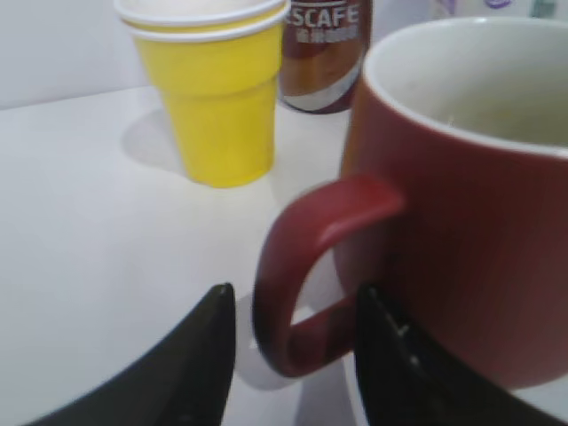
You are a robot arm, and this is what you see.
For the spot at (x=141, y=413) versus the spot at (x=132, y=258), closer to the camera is the spot at (x=141, y=413).
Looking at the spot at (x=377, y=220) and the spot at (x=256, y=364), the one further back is the spot at (x=256, y=364).
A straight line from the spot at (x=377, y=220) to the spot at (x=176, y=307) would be 9.0 centimeters long.
